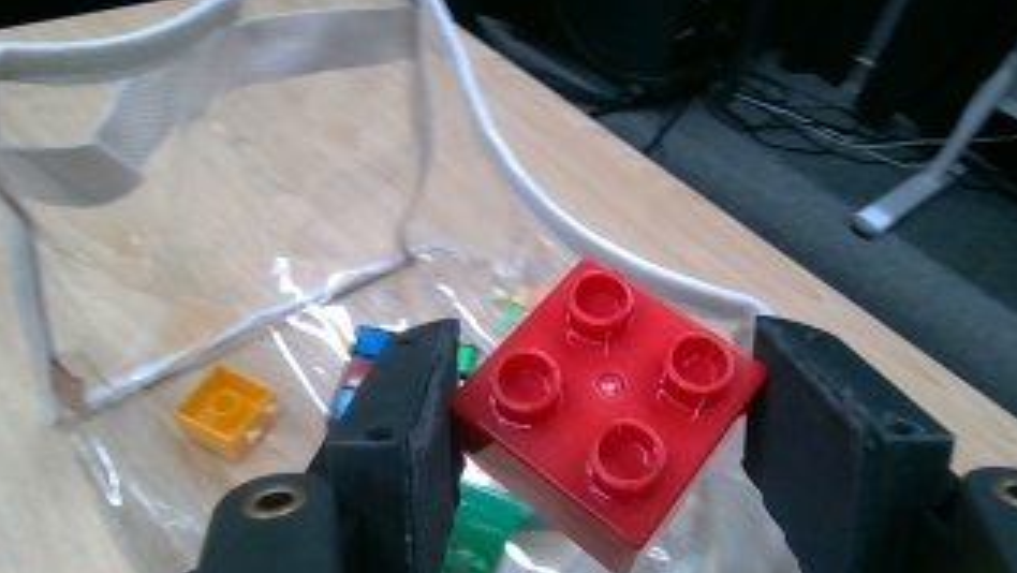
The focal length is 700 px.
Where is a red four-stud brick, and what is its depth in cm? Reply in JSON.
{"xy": [606, 403], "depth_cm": 8.9}
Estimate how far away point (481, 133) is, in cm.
19.6
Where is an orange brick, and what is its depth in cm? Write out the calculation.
Pixel: (223, 407)
Edges: (203, 446), (249, 376)
Size in pixels = √((249 - 203)² + (446 - 376)²) = 84 px
Real size ≈ 3.6 cm
Depth = focal length · real size / size in pixels = 700 · 3.6 / 84 = 30.0 cm
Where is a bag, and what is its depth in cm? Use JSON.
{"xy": [72, 178], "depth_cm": 20.2}
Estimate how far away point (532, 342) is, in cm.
9.3
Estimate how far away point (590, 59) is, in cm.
175.1
